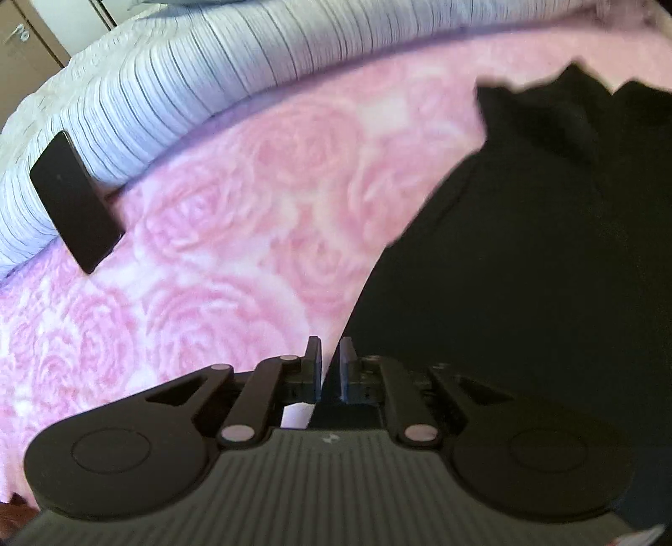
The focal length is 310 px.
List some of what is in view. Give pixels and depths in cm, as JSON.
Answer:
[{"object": "pink rose-patterned blanket", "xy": [231, 209], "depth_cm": 23.5}, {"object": "black garment", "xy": [524, 251], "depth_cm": 17.5}, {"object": "striped white-and-blue duvet", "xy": [167, 84], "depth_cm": 21.3}]

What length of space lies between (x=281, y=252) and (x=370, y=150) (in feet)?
0.35

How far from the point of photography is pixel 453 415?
7.3cm

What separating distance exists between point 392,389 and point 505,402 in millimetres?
32

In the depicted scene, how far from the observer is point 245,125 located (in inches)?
10.80

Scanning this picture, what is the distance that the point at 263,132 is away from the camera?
0.26 metres

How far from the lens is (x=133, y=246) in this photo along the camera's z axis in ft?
0.80

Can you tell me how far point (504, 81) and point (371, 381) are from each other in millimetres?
315

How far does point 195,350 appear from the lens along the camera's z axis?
0.636 feet

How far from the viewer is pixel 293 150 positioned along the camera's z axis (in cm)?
24.7

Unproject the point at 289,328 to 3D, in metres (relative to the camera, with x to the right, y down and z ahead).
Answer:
(-0.028, 0.030, 0.187)

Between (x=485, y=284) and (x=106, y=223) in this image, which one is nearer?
(x=485, y=284)

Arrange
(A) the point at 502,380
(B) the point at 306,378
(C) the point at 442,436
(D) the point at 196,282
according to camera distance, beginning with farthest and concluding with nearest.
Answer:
(D) the point at 196,282, (A) the point at 502,380, (B) the point at 306,378, (C) the point at 442,436

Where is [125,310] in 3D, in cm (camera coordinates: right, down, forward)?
(-17.8, 2.6, 22.1)

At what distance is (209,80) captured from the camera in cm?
23.0

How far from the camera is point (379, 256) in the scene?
194mm

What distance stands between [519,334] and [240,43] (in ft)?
1.06

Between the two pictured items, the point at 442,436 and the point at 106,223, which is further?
the point at 106,223
